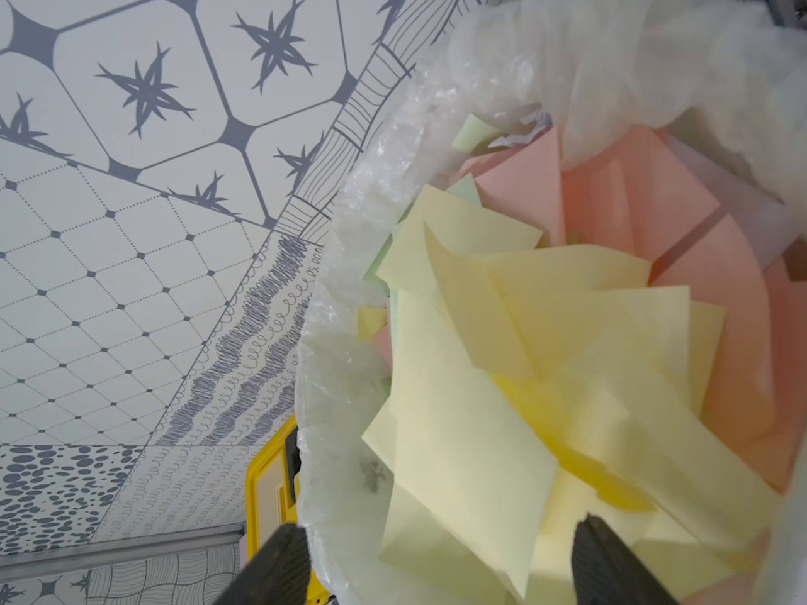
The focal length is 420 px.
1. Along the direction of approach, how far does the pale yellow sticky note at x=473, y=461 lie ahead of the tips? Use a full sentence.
Projected onto the approach axis, the distance from the fingertips to the pale yellow sticky note at x=473, y=461 comes to 0.029 m.
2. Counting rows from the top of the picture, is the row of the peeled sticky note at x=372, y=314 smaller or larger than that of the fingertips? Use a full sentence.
The row number is smaller for the peeled sticky note at x=372, y=314.
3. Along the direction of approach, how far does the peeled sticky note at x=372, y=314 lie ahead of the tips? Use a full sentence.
Projected onto the approach axis, the distance from the fingertips to the peeled sticky note at x=372, y=314 comes to 0.161 m.
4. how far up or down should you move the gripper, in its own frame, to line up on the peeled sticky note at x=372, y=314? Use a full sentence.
For the arm to point straight at the peeled sticky note at x=372, y=314, its up/down shift in the tool frame is 0.032 m down.
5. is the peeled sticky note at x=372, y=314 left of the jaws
Yes
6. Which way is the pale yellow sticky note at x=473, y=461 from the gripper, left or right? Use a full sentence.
Relative to my fingers, the pale yellow sticky note at x=473, y=461 is on my right.
